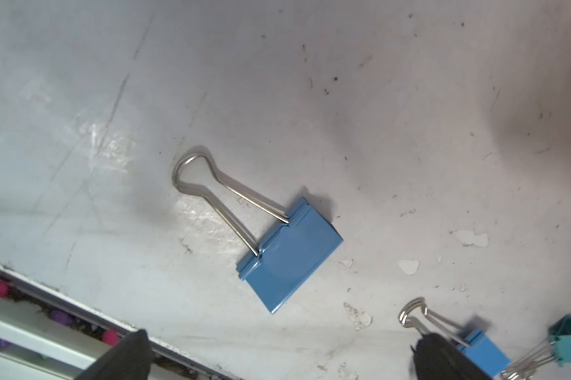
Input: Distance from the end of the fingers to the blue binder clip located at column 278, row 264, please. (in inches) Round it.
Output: 2 inches
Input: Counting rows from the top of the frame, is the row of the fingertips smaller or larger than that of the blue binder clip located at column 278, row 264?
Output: larger
